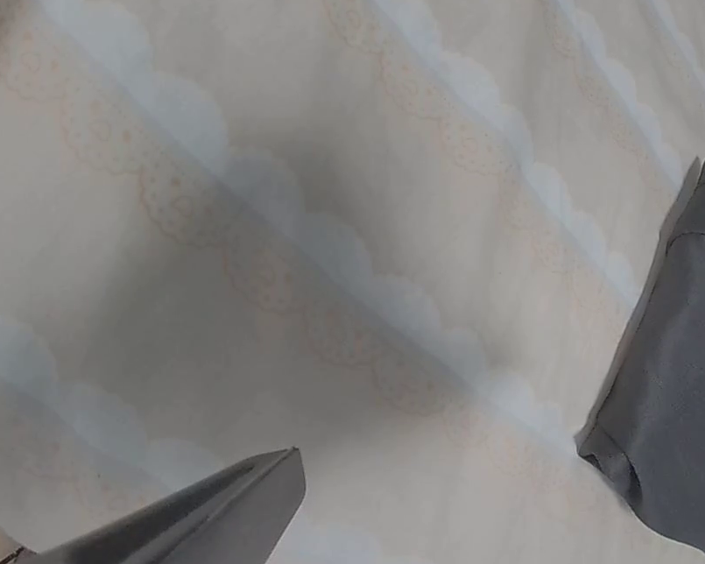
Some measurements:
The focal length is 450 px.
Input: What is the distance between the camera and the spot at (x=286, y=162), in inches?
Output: 5.2 in
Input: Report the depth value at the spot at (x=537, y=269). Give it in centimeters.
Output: 16.7 cm
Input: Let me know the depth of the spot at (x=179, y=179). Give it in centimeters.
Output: 12.3 cm
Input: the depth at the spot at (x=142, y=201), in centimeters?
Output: 12.0 cm
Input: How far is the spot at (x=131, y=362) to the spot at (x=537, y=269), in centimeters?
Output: 14.0 cm
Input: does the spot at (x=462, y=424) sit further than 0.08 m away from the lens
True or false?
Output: True
